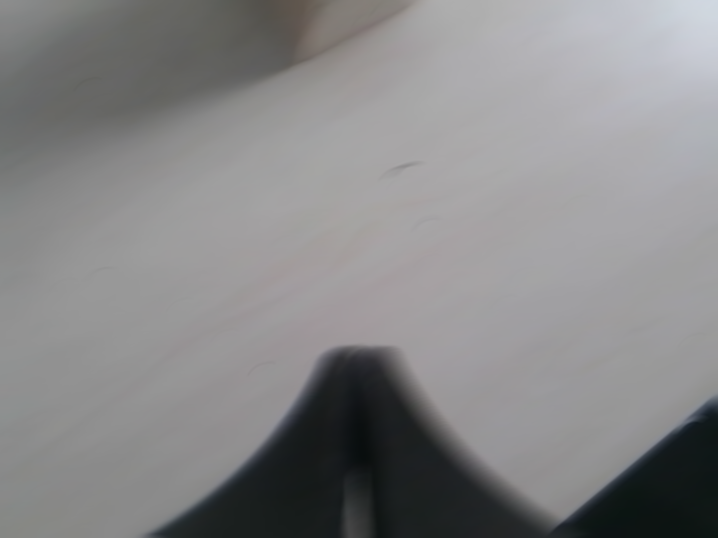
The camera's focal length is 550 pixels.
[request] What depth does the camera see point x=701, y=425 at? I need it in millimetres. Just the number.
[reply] 327
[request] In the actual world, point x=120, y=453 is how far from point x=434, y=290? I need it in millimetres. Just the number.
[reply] 175
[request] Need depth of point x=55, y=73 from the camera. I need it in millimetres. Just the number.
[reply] 273
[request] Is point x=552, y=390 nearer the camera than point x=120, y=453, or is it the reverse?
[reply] point x=120, y=453
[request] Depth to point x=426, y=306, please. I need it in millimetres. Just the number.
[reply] 299
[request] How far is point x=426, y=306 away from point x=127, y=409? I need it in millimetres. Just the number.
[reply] 158
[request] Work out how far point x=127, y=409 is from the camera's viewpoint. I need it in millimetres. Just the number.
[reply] 266
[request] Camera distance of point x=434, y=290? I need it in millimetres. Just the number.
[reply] 301
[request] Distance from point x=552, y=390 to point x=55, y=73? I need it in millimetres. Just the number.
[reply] 307
